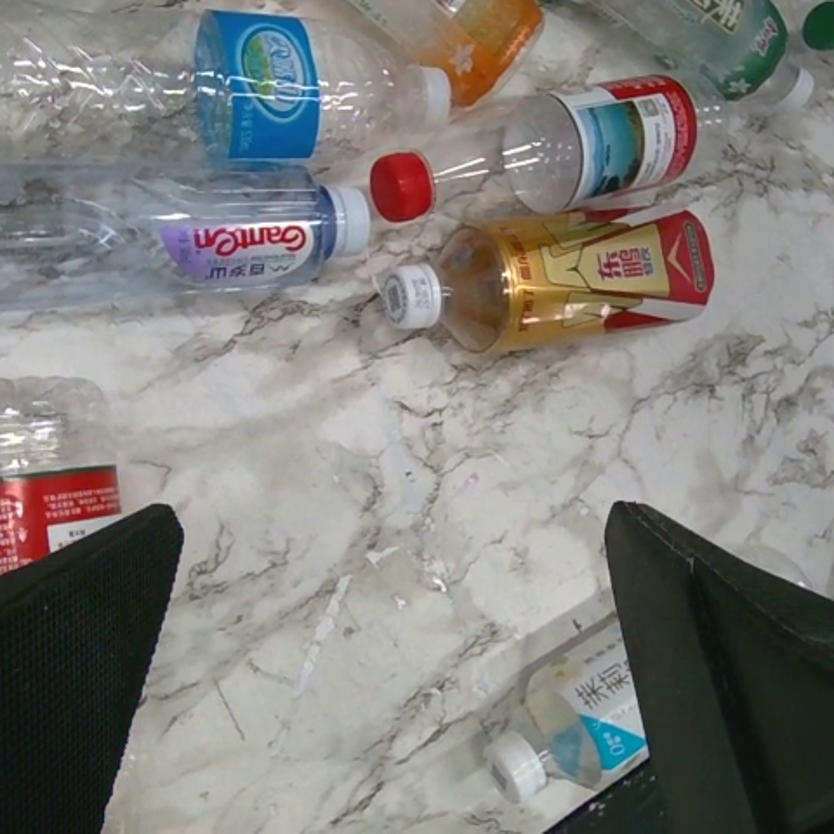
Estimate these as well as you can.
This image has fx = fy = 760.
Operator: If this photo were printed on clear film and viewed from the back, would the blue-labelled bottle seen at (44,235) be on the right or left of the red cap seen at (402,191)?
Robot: right
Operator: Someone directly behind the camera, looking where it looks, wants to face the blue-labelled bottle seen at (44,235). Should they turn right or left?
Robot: left
